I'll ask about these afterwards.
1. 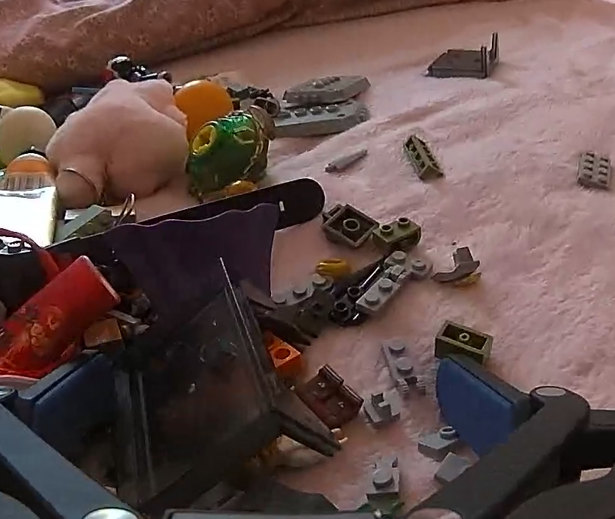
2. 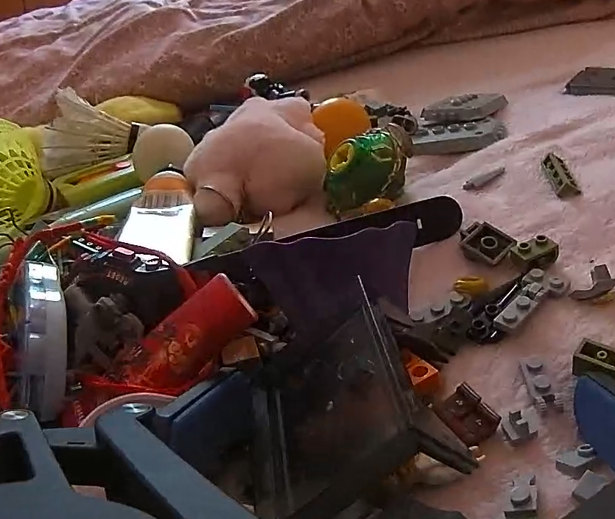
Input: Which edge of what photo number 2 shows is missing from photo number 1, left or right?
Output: left
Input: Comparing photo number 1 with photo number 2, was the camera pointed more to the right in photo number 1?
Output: yes
